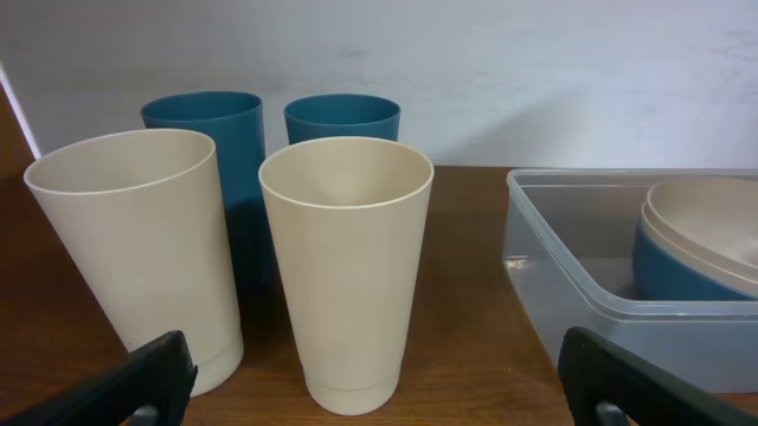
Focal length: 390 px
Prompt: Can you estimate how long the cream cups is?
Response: ~17.9 cm.

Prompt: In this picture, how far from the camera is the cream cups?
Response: ~19.9 cm.

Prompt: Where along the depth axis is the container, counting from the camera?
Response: ~25.0 cm.

